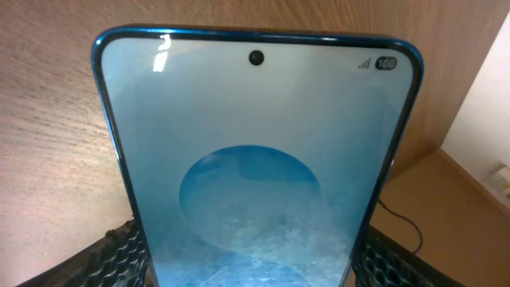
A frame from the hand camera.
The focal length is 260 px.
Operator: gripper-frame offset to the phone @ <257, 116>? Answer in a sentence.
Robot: Relative to the gripper's fingertips, the phone @ <257, 116> is positioned 0.1 inches right, 2.0 inches up and 0.4 inches back.
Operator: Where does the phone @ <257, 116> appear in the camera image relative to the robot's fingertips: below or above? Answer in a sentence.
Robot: In the camera image, the phone @ <257, 116> is above the robot's fingertips.
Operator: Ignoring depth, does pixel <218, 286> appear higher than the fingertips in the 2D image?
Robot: No.
